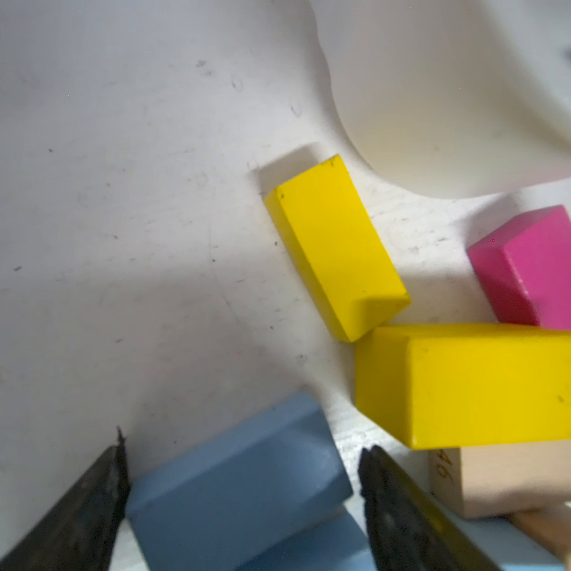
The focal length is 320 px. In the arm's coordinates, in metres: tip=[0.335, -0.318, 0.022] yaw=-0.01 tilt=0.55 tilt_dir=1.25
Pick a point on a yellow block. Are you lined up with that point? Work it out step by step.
Yellow block: at (473, 385)
Where the gripper would land: (241, 460)
Offset right in the image ≈ 0.061 m
Offset up in the image ≈ 0.023 m
Image right, in the arm's axes = (cos(yaw), sin(yaw)) = (cos(-0.01), sin(-0.01)) = (1.000, -0.010)
Image up, in the arm's axes = (-sin(yaw), cos(yaw)) = (0.010, 1.000)
Move = offset right * image right + offset up * image up = 0.061 * (1.000, -0.010) + 0.023 * (0.010, 1.000) = (0.061, 0.022) m
New position = tip + move = (0.335, -0.318) + (0.061, 0.022) = (0.396, -0.296) m
Length of the move = sqrt(0.061^2 + 0.022^2) = 0.065 m
Lined up (within 0.02 m)? 0.065 >= 0.02, so no
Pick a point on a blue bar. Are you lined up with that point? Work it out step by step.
Blue bar: at (236, 484)
Where the gripper would land: (241, 460)
Offset right in the image ≈ -0.002 m
Offset up in the image ≈ -0.004 m
Image right, in the arm's axes = (cos(yaw), sin(yaw)) = (cos(-0.01), sin(-0.01)) = (1.000, -0.010)
Image up, in the arm's axes = (-sin(yaw), cos(yaw)) = (0.010, 1.000)
Move = offset right * image right + offset up * image up = -0.002 * (1.000, -0.010) + (-0.004) * (0.010, 1.000) = (-0.002, -0.004) m
New position = tip + move = (0.335, -0.318) + (-0.002, -0.004) = (0.333, -0.322) m
Length of the move = sqrt((-0.002)^2 + (-0.004)^2) = 0.004 m
Lined up (within 0.02 m)? 0.004 < 0.02, so yes
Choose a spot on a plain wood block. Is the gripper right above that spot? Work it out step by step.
Plain wood block: at (547, 460)
Where the gripper would land: (241, 460)
Offset right in the image ≈ 0.101 m
Offset up in the image ≈ -0.005 m
Image right, in the arm's axes = (cos(yaw), sin(yaw)) = (cos(-0.01), sin(-0.01)) = (1.000, -0.010)
Image up, in the arm's axes = (-sin(yaw), cos(yaw)) = (0.010, 1.000)
Move = offset right * image right + offset up * image up = 0.101 * (1.000, -0.010) + (-0.005) * (0.010, 1.000) = (0.101, -0.006) m
New position = tip + move = (0.335, -0.318) + (0.101, -0.006) = (0.436, -0.324) m
Length of the move = sqrt(0.101^2 + (-0.006)^2) = 0.101 m
Lined up (within 0.02 m)? 0.101 >= 0.02, so no
